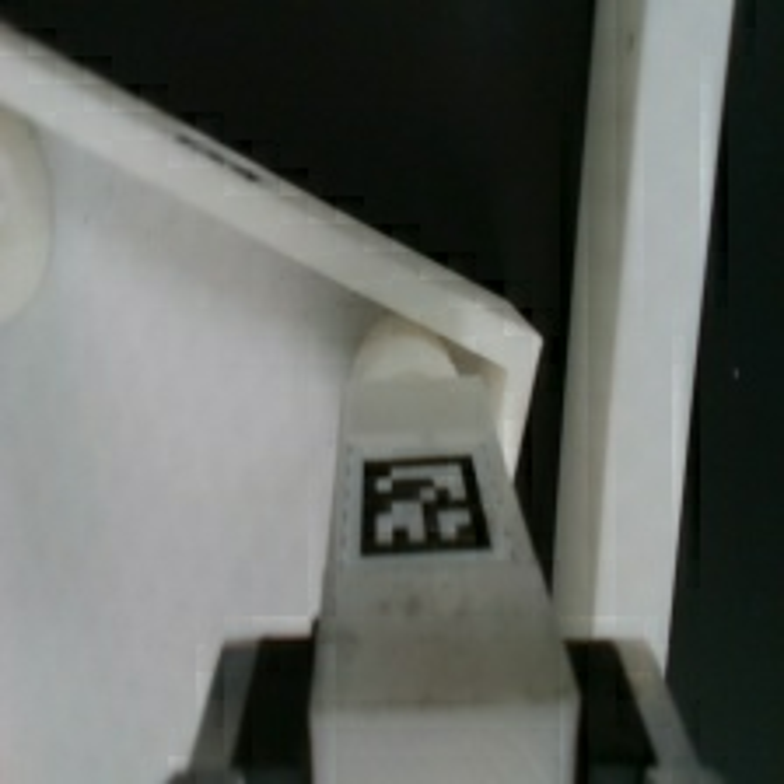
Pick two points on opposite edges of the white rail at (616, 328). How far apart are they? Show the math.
Actual span ≈ 3.3 cm
Endpoints: (571, 324), (696, 337)
Apparent span = sqrt((696 - 571)^2 + (337 - 324)^2) = 126 px
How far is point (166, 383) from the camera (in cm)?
15.4
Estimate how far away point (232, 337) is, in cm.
15.3
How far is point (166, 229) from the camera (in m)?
0.149
